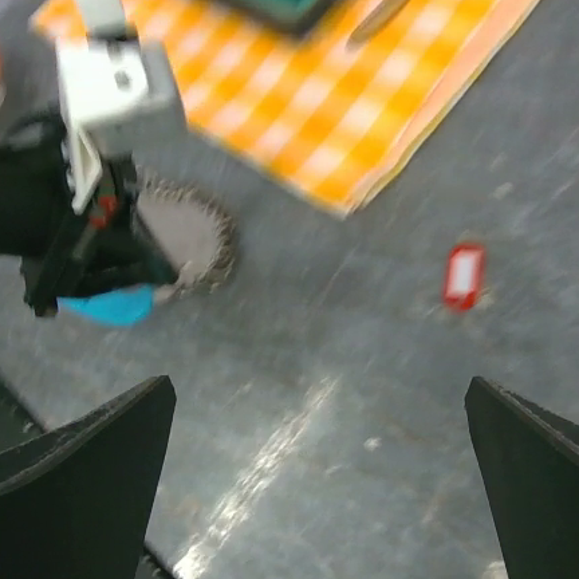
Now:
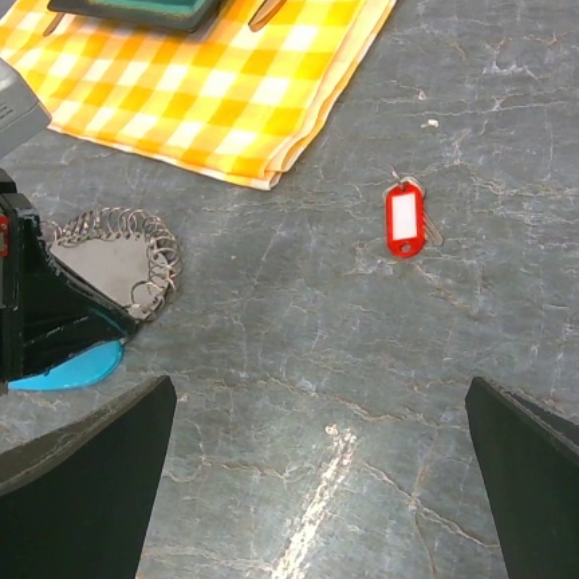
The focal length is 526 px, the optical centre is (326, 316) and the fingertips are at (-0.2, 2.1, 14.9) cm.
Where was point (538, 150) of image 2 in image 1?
out of view
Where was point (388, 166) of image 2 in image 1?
[456, 221]
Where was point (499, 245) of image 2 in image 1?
[538, 319]
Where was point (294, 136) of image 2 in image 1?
[377, 170]
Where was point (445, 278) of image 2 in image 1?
[489, 336]
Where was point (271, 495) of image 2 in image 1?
[313, 485]
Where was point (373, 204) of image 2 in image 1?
[438, 253]
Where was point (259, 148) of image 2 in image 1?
[344, 173]
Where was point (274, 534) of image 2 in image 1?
[311, 517]
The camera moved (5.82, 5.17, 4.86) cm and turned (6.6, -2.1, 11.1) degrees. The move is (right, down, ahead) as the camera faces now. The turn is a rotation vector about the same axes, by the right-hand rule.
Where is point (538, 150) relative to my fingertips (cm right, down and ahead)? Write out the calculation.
In image 1: out of view, so can't triangulate
Estimated depth: about 30.2 cm
Right of the camera = (x - centre x) * depth / focal length = (538 - 326) * 30.2 / 526 = 12.2 cm
Down from the camera = (y - centre y) * depth / focal length = (150 - 316) * 30.2 / 526 = -9.5 cm
Offset = (right, down, depth) - fingertips = (12.2, -9.5, 30.2) - (-0.2, 2.1, 14.9) = (12.4, -11.6, 15.3) cm
Between the fingers? no
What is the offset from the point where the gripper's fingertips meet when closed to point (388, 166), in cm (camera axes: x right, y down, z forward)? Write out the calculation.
In image 1: (456, 221)
Lens distortion: small
Without the rotation = (456, 221) rotated by (-6.6, 2.1, -11.1) degrees = (459, 257)
Parallax in y = 257 - 166 = 91 px
Pixels from centre = 257 - 316 = -59 px
Depth = (focal length * move down - pixels from centre * move ahead) / parallax = (526 * 5.17 - (-59) * 4.86) / 91 = (2719.42 - (-286.74)) / 91 = 3006.16 / 91 = 33.0 cm
Right of the camera = (x - centre x) * depth / focal length = (388 - 326) * 33.0 / 526 = 3.9 cm
Down from the camera = (y - centre y) * depth / focal length = (166 - 316) * 33.0 / 526 = -9.4 cm
Offset = (right, down, depth) - fingertips = (3.9, -9.4, 33.0) - (-0.2, 2.1, 14.9) = (4.1, -11.5, 18.1) cm
Between the fingers? no
